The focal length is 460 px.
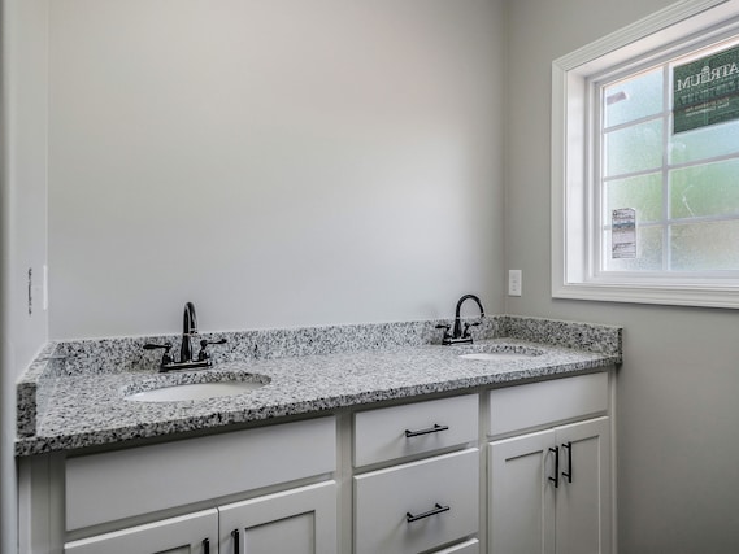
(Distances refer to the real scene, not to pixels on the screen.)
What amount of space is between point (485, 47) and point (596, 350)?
149 cm

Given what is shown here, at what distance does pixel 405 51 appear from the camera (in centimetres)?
197

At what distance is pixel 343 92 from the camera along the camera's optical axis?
1819mm

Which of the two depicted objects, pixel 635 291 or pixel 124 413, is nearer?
pixel 124 413

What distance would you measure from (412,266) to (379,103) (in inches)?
27.6

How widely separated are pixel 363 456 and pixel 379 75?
4.88 feet

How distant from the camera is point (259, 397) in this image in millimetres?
1114

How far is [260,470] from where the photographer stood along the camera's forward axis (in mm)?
1075

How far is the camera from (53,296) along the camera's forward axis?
1.39 meters

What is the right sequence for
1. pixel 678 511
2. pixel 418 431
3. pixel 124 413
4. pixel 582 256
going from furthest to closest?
pixel 582 256 → pixel 678 511 → pixel 418 431 → pixel 124 413

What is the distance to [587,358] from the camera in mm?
1647

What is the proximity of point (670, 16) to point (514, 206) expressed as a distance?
0.91 meters

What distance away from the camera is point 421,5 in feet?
6.58

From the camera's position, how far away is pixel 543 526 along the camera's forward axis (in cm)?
153

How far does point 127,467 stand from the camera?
37.3 inches

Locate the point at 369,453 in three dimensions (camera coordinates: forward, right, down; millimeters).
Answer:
(1218, 0, 472)

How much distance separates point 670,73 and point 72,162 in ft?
6.96

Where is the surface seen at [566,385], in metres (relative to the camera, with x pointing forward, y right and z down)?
(1.60, 0.70, 0.39)

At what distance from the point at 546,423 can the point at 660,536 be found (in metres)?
0.60

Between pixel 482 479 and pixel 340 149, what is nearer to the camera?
pixel 482 479

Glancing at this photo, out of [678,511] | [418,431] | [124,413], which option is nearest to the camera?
[124,413]

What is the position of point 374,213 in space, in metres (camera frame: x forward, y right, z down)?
(1.89, 0.02, -0.26)

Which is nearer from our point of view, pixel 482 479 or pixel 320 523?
pixel 320 523
